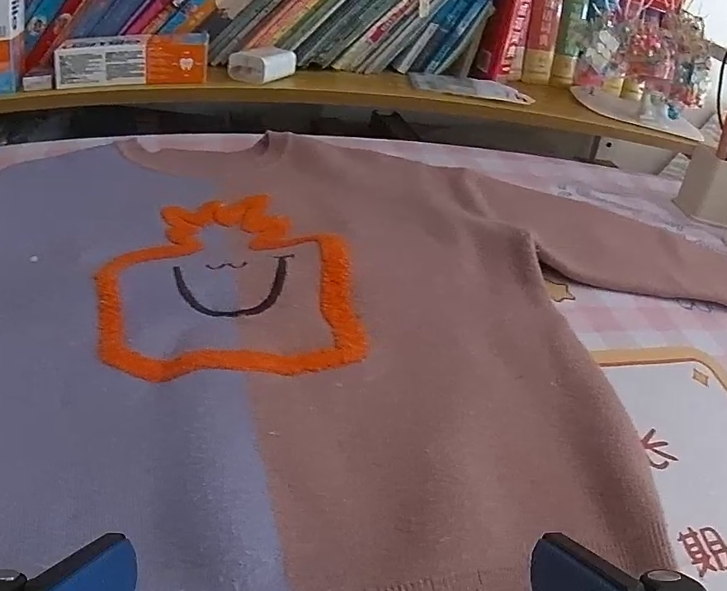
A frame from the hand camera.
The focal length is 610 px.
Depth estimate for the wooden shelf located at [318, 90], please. About 0.561 meters.
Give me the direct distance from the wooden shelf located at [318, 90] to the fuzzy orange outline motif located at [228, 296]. About 0.317 meters.
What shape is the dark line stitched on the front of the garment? A U-shaped curve
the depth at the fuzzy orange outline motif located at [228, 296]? About 0.313 meters.
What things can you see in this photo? Sweater, books, shelf, small boxes, patterned tablecloth, gripper fingers
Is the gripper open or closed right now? The gripper is open, with its two fingers wide apart.
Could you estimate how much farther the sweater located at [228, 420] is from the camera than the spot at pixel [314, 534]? About 0.038 meters.
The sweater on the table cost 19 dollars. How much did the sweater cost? 19 dollars
